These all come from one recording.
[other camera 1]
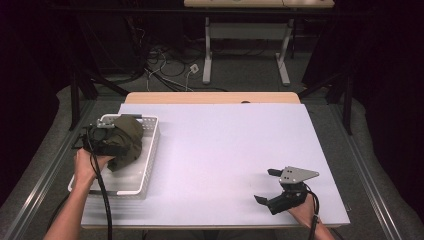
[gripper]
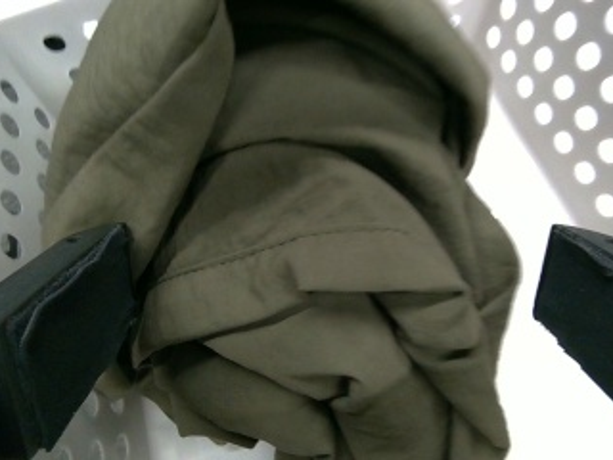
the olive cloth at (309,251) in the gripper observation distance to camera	8 centimetres
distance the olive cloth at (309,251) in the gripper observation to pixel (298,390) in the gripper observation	3 centimetres
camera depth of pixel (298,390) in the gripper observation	8 centimetres
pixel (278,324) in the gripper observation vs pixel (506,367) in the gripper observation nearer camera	Pixel (278,324) in the gripper observation
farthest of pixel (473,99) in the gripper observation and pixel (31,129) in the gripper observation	Pixel (31,129) in the gripper observation
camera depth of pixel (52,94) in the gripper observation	16 centimetres
